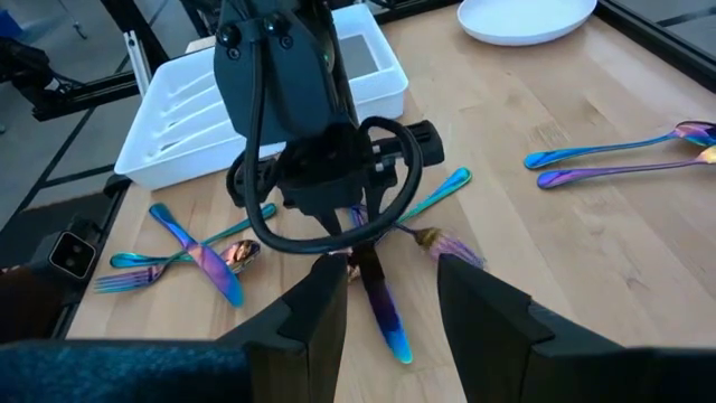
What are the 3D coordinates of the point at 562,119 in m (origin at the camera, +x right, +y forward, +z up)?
(0.228, 0.406, 0.095)

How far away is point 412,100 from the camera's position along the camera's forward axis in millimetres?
493

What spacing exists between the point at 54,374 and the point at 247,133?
173mm

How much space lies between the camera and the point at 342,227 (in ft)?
1.217

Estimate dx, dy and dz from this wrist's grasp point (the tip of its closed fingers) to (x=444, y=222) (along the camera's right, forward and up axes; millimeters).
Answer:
(72, 242, 0)

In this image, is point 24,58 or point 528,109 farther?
point 24,58

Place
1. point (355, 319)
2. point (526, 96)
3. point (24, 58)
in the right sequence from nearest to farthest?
point (355, 319) < point (526, 96) < point (24, 58)

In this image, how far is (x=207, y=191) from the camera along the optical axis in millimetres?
461

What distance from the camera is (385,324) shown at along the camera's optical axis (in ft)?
0.939

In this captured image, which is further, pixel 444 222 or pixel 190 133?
pixel 190 133

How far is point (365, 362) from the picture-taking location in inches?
11.07

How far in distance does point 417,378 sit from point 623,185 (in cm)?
26.0

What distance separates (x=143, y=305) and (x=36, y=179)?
2.563 m

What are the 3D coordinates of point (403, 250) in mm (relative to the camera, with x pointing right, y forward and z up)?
(41, 341, -44)

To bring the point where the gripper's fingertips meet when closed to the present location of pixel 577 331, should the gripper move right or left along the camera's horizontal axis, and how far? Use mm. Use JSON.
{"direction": "right", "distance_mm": 27}

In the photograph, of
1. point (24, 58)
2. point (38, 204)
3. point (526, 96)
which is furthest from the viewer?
point (38, 204)

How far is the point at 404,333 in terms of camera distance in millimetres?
288

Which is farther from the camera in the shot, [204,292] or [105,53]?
[105,53]

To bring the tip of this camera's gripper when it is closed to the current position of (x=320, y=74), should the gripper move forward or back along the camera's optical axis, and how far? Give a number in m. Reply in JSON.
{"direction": "forward", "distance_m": 0.073}

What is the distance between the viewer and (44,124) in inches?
106.35

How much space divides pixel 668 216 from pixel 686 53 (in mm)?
236

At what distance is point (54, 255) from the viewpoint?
37.0 centimetres

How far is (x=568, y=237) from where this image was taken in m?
0.312

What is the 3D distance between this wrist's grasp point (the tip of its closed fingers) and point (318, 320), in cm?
4.9

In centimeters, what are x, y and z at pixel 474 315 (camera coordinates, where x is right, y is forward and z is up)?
(2.5, 8.0, -2.5)

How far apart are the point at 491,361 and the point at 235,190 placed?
0.268 metres

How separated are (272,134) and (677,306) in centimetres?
30.5
